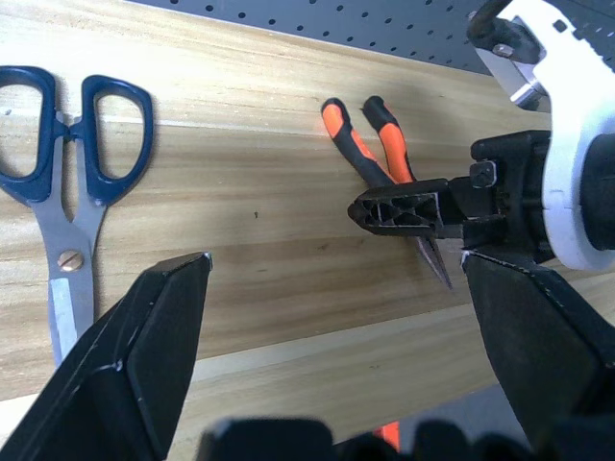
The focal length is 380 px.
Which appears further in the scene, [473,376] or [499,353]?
[473,376]

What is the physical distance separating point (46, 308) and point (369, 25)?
302mm

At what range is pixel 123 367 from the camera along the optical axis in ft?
0.200

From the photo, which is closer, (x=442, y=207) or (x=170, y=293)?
(x=170, y=293)

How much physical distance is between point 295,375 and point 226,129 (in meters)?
0.154

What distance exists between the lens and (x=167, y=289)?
0.077m

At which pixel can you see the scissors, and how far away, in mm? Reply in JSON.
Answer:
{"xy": [73, 192], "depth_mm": 191}

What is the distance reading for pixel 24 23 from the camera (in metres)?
0.213

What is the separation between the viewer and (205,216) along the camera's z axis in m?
0.214

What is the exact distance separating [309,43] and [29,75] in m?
0.198

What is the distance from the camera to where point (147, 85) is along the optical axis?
0.229 meters

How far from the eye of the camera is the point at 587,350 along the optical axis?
0.063 metres

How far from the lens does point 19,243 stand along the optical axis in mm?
175

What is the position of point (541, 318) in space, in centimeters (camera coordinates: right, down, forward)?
(4.5, 1.7, 7.3)

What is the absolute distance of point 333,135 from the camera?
0.885ft

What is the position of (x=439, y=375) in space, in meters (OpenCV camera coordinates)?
(0.084, 0.090, 0.240)

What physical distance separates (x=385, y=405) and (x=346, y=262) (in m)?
0.087

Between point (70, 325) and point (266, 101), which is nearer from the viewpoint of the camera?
point (70, 325)
